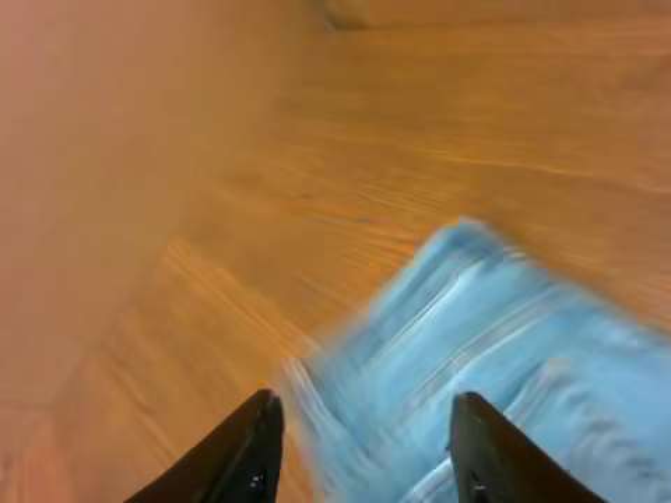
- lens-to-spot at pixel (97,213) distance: 599 millimeters
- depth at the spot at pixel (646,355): 221 millimeters
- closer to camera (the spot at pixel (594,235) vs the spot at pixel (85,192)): the spot at pixel (594,235)
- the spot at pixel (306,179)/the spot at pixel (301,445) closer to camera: the spot at pixel (301,445)
